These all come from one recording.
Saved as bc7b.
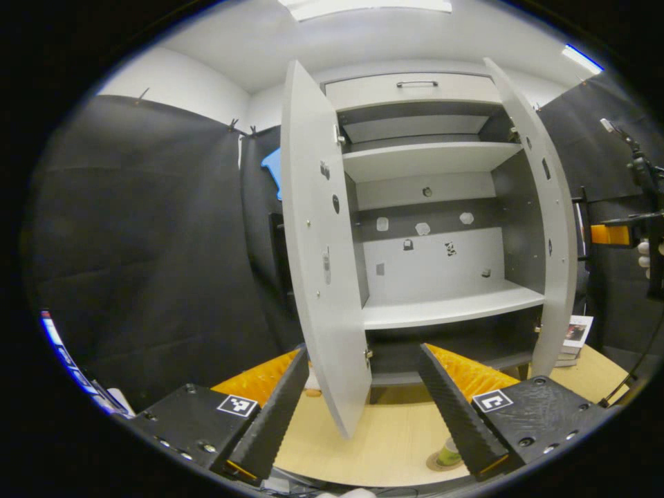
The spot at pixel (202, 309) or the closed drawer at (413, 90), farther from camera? The spot at pixel (202, 309)
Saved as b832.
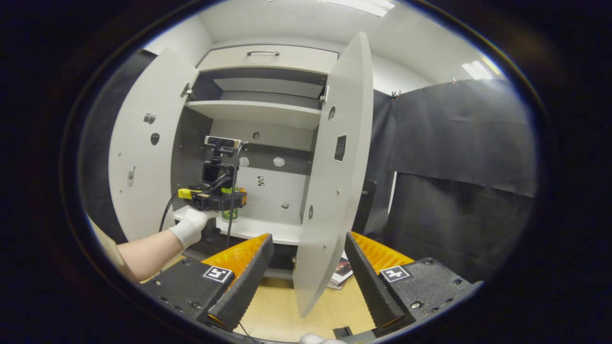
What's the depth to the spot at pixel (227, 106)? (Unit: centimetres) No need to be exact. 41 centimetres
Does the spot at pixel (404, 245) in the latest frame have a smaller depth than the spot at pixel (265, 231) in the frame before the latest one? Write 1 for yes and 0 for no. 1
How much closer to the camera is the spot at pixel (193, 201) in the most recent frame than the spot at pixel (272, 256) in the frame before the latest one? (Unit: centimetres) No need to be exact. 88 centimetres
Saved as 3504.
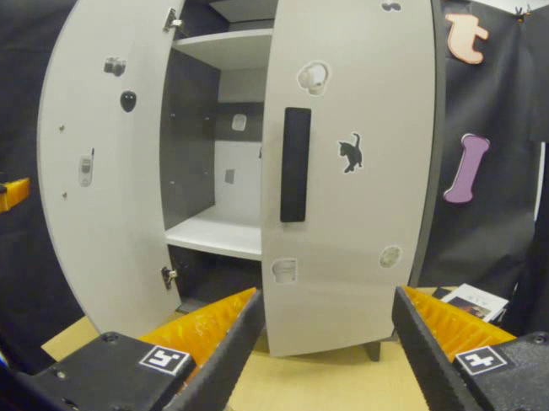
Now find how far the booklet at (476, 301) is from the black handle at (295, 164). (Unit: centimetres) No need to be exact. 69 centimetres
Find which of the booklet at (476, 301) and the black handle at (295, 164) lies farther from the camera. The booklet
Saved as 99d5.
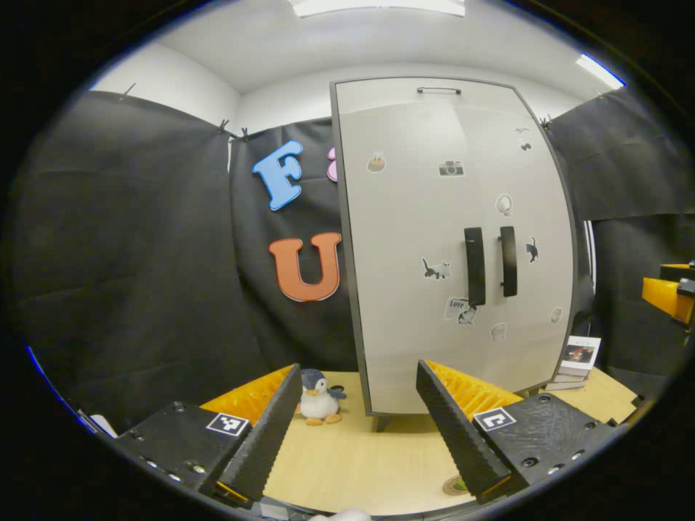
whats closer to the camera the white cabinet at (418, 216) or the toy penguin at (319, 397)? The white cabinet
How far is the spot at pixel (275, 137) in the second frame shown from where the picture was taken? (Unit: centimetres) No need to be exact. 66 centimetres
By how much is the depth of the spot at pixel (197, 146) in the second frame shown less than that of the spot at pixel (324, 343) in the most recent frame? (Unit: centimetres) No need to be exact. 51 centimetres
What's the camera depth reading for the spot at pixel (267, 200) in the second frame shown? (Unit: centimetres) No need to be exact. 69 centimetres
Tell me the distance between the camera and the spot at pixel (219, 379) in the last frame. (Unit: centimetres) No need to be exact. 77 centimetres
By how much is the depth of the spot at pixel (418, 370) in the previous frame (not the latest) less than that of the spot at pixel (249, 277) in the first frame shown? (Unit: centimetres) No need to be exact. 101 centimetres
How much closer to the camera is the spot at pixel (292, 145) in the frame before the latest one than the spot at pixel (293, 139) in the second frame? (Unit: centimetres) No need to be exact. 37 centimetres
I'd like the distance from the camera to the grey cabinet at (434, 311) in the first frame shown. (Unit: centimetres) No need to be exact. 47 centimetres
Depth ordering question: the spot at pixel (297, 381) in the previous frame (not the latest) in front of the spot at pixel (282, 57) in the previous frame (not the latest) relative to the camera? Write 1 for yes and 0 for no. 0
